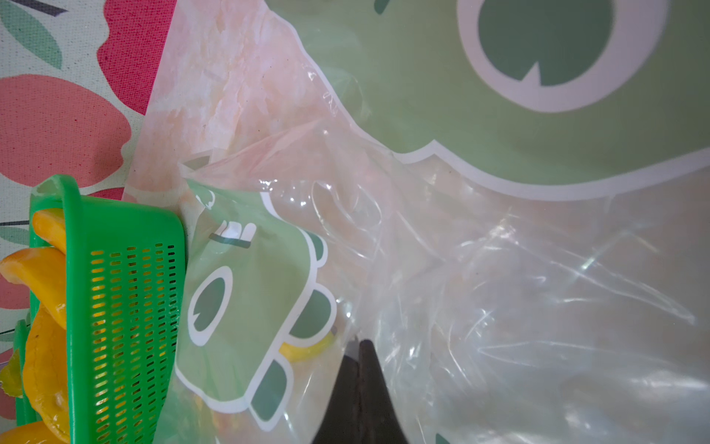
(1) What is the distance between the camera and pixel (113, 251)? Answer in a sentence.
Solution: Pixel (113, 251) sits 22.7cm from the camera.
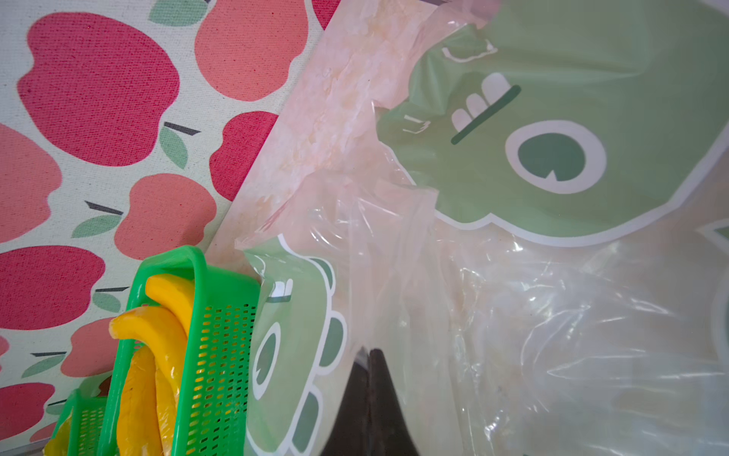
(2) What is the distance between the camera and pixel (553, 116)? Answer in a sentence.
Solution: Pixel (553, 116) sits 11.3cm from the camera.
